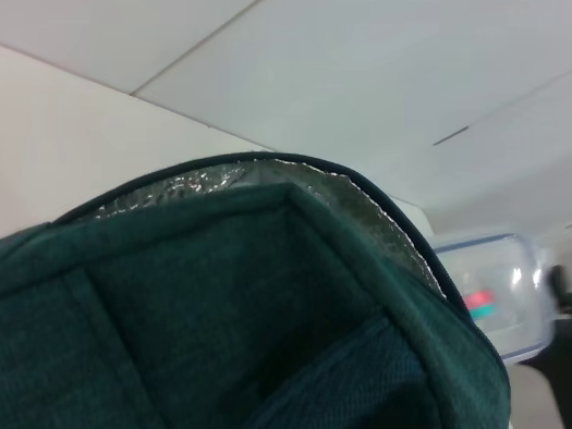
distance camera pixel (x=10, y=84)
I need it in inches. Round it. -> Maybe 16 in.
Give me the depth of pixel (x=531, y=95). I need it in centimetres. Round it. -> Maybe 70 cm.
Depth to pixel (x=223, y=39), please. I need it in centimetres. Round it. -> I'd estimate 48 cm.
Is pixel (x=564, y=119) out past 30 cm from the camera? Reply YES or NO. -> YES
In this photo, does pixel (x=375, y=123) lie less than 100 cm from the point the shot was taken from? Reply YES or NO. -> YES
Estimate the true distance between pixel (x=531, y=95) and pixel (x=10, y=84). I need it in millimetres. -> ~518 mm
